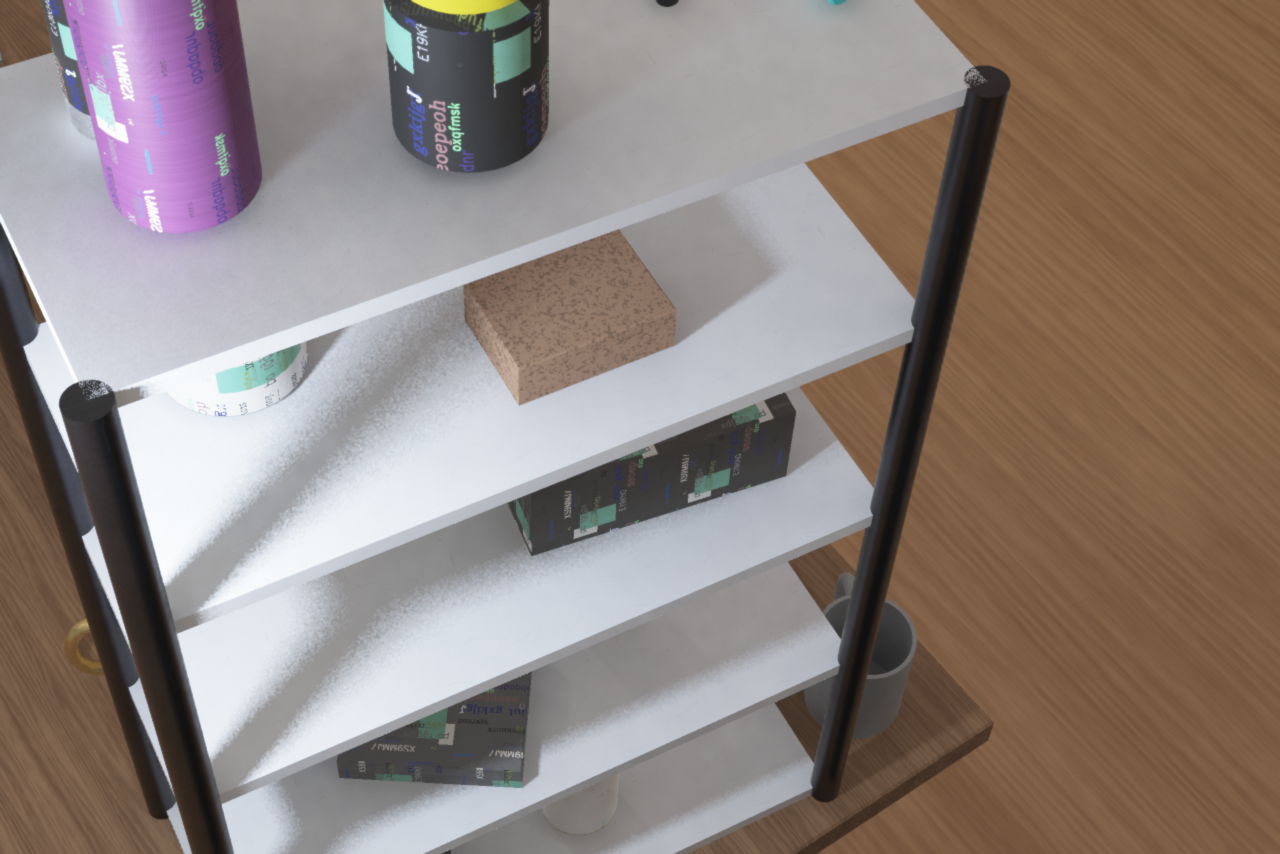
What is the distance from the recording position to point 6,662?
1.479m

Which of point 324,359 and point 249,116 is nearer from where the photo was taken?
point 249,116

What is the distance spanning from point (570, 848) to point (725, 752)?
0.133 metres

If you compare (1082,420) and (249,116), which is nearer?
(249,116)

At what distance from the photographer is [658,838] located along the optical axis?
140.1cm

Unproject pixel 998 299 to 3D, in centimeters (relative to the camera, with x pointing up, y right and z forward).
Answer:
(17.8, 50.2, 284.4)

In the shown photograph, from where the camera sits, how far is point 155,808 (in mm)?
1394

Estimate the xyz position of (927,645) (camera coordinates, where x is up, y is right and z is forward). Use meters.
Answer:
(-0.267, 0.352, 2.487)

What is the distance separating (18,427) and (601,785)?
1.925 feet

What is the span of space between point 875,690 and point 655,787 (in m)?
0.168

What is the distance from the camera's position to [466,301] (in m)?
1.017

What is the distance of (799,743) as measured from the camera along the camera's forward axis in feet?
4.761

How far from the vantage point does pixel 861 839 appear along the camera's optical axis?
2.322 metres

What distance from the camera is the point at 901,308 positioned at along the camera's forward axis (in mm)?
1050

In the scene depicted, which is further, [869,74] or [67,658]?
[67,658]

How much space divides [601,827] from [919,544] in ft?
4.095

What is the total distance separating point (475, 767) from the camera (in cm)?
122.1
